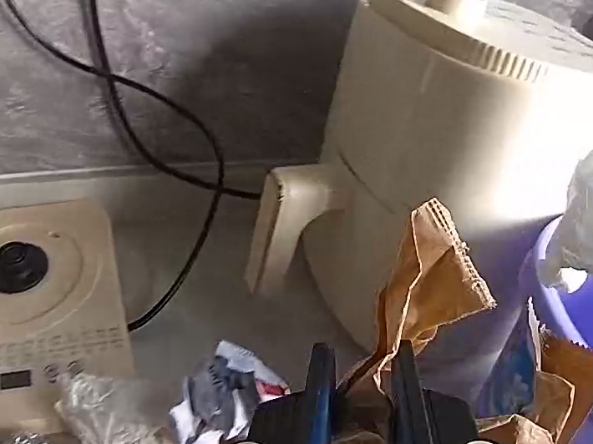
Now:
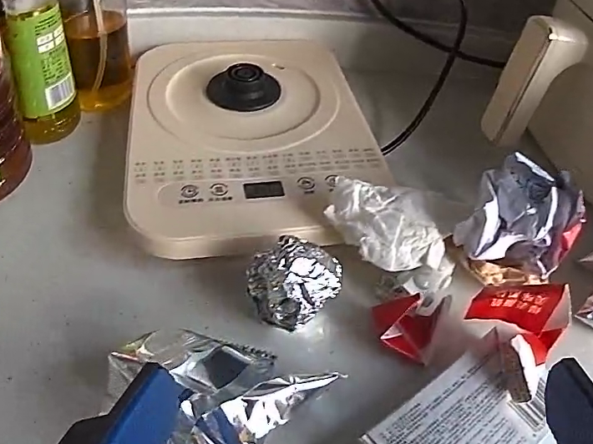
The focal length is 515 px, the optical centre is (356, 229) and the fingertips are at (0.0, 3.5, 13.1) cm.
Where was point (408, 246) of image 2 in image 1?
[120, 441]
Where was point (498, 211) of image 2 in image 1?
[191, 411]
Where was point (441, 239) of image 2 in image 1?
[151, 434]
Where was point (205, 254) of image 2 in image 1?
out of view
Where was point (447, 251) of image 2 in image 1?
[166, 440]
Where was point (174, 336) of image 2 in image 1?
out of view
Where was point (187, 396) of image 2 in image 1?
out of view
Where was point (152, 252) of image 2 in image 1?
out of view
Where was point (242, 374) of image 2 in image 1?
out of view
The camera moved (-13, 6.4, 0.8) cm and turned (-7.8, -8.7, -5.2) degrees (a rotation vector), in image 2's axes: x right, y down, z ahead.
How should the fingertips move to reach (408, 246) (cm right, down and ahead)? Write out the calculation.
In image 1: (120, 441)
Lens distortion: too large to triangulate
Estimated depth ≈ 27.6 cm
Right of the camera = (x − centre x) × depth ÷ focal length = (408 − 356) × 27.6 ÷ 515 = 2.8 cm
Down from the camera = (y − centre y) × depth ÷ focal length = (246 − 229) × 27.6 ÷ 515 = 0.9 cm
From the fingertips = (right, down, depth) − fingertips = (2.8, 0.9, 27.6) − (0.0, 3.5, 13.1) = (2.8, -2.6, 14.5) cm
Is that point where the fingertips would close? no
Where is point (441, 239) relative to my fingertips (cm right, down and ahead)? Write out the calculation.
In image 1: (151, 434)
Lens distortion: too large to triangulate
Estimated depth ≈ 28.2 cm
Right of the camera = (x − centre x) × depth ÷ focal length = (441 − 356) × 28.2 ÷ 515 = 4.7 cm
Down from the camera = (y − centre y) × depth ÷ focal length = (239 − 229) × 28.2 ÷ 515 = 0.5 cm
From the fingertips = (right, down, depth) − fingertips = (4.7, 0.5, 28.2) − (0.0, 3.5, 13.1) = (4.7, -3.0, 15.1) cm
Is that point where the fingertips would close? no
